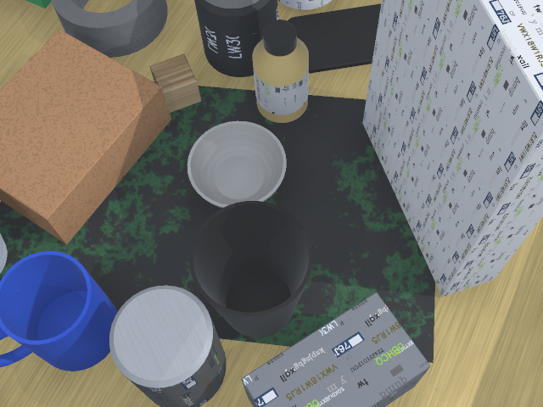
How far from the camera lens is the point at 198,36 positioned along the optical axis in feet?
2.44

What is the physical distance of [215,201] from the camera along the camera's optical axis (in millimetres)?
624

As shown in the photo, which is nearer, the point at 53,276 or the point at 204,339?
the point at 204,339

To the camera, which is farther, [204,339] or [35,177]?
[35,177]

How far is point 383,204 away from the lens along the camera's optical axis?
65.1 centimetres

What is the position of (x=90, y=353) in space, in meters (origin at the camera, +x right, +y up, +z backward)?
(-0.147, -0.122, -0.569)

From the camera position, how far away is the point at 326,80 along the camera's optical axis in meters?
0.71

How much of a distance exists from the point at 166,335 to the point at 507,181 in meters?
0.25

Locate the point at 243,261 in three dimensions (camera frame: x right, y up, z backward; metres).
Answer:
(-0.025, -0.050, -0.605)

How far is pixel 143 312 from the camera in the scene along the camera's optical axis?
0.50 metres

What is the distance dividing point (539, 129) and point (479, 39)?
6.7 cm

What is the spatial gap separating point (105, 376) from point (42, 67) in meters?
0.29

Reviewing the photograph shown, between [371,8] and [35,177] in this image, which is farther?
[371,8]

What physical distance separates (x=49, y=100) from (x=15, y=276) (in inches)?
7.16

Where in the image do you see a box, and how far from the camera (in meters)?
(72,132), 0.628 meters

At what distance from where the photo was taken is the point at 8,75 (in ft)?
2.40

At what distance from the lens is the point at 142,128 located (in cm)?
65.7

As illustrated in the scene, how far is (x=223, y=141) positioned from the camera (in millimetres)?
668
